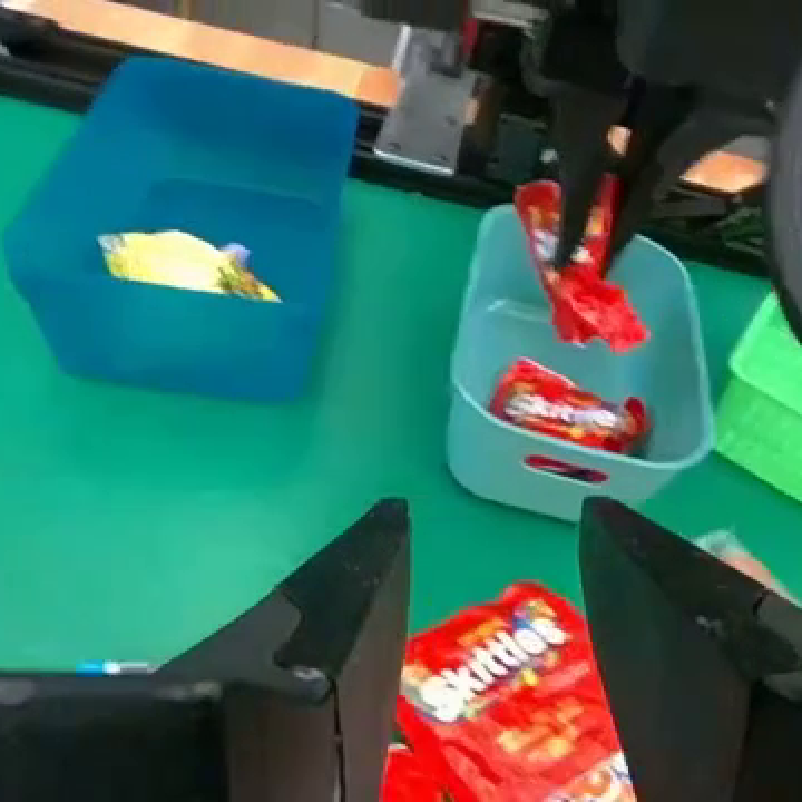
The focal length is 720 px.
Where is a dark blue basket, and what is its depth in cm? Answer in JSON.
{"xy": [206, 154], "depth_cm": 42.2}
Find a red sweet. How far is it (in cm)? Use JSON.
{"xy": [591, 308], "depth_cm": 26.4}
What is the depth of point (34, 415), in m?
0.300
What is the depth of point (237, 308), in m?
0.281
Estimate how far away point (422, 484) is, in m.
0.313
